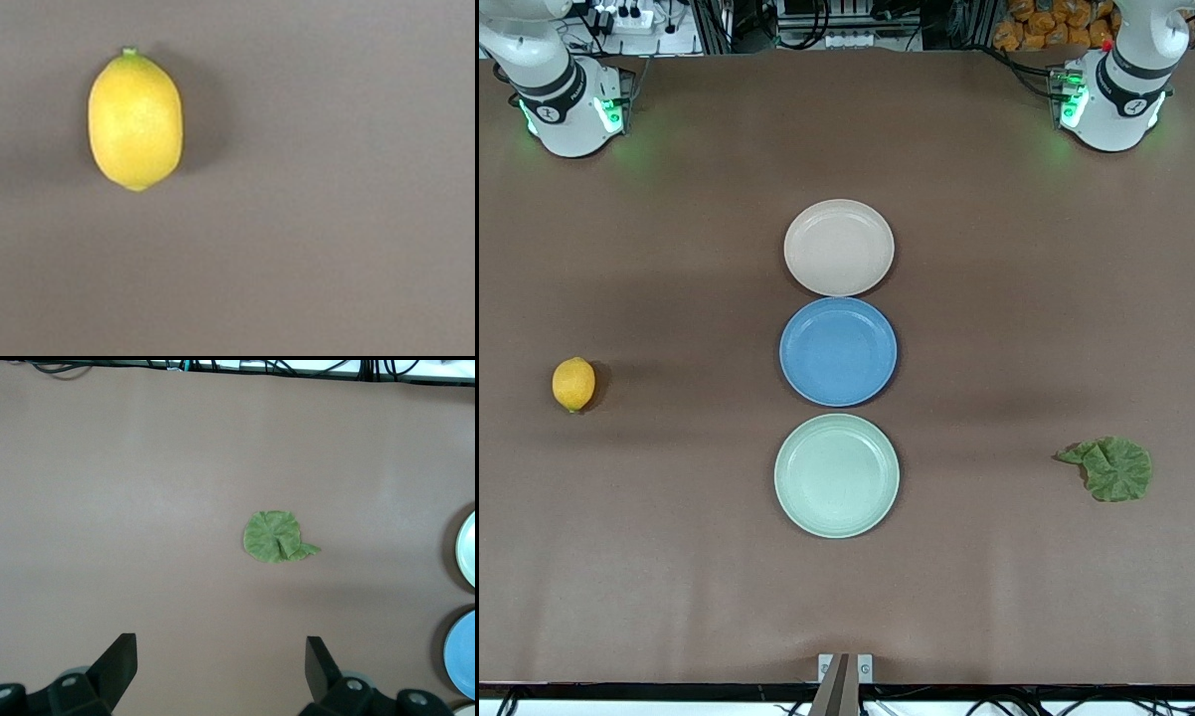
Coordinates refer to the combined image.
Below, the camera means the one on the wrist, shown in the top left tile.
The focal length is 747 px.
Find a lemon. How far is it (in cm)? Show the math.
Pixel: (135, 120)
Opposite edges: (135, 50), (135, 191)
Size in the image = 191 - 50 = 141 px
Real size ≈ 9.1 cm
Depth = focal length * real size / size in the image = 747 * 9.1 / 141 = 48.2 cm
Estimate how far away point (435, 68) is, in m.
0.49
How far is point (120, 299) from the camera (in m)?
0.56
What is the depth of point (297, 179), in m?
0.52
